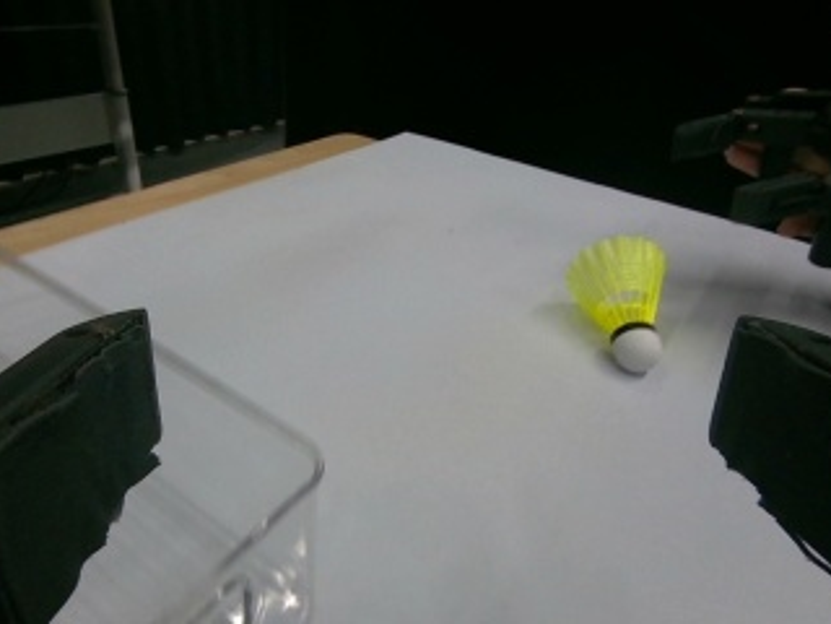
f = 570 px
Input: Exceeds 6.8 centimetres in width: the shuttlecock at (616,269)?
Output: nope
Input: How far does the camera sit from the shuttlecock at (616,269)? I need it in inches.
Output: 13.8 inches
